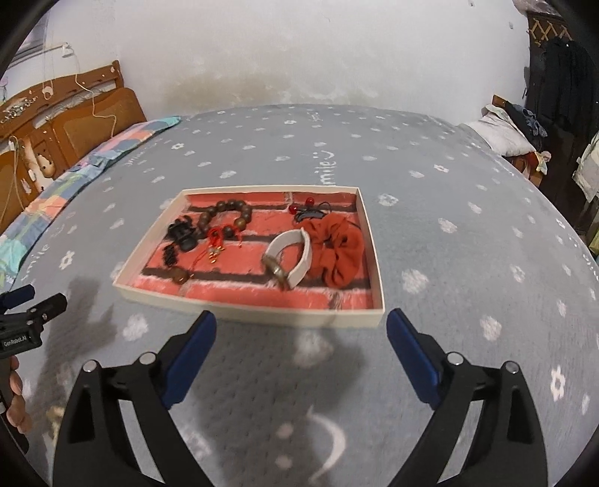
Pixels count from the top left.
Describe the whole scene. A shallow box with a red brick-like pattern inside sits on a bed covered in a grey patterned sheet, holding a watch, a scrunchie, a beaded bracelet and other small accessories. Black gripper jaws with blue pads frame the view from below. Behind the bed are a pale wall, a wooden headboard and some clothes hanging at the right.
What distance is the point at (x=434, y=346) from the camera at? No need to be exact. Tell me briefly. Close to 76 mm.
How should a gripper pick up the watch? Grip it gently by its pale strap and lift slowly, without squeezing the watch face.
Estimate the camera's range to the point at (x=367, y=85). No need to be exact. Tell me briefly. Approximately 1118 mm.
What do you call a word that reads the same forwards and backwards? A palindrome
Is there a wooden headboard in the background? Yes, a carved wooden headboard stands at the left.
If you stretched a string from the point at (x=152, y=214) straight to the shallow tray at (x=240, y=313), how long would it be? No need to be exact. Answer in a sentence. That's roughly 331 mm.
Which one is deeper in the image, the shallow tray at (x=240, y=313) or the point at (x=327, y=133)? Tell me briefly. The point at (x=327, y=133).
